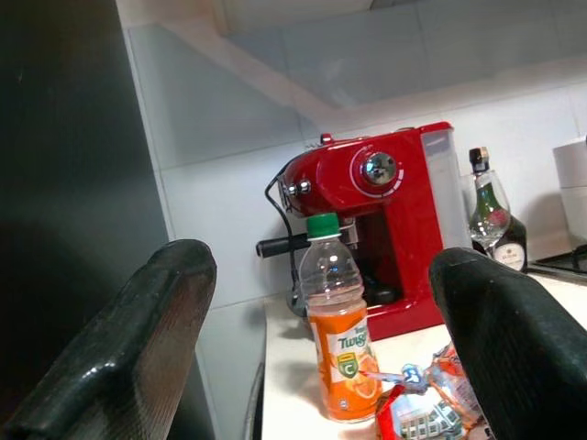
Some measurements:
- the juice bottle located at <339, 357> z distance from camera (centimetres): 31.7
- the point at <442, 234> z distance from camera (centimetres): 51.6
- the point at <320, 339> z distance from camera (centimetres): 32.5
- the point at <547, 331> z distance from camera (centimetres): 6.0
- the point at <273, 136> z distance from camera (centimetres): 72.6
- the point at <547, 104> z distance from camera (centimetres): 80.8
